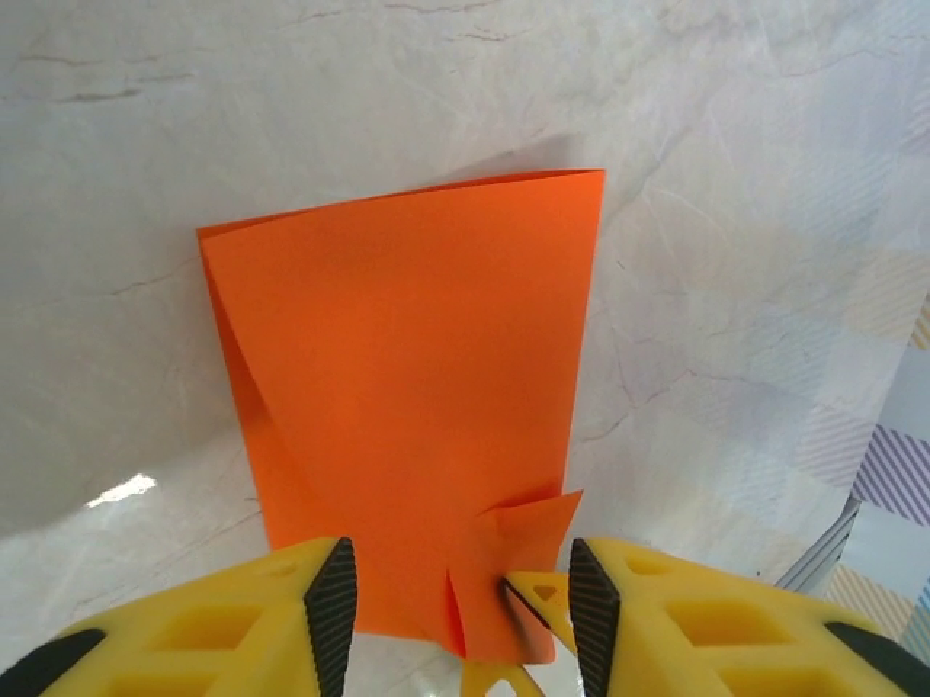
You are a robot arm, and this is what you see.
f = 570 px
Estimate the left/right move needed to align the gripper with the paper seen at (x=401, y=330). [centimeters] 1.3 centimetres left
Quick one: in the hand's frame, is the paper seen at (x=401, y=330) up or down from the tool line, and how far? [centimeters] 2.2 centimetres up
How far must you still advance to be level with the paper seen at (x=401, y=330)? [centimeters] 4.5 centimetres
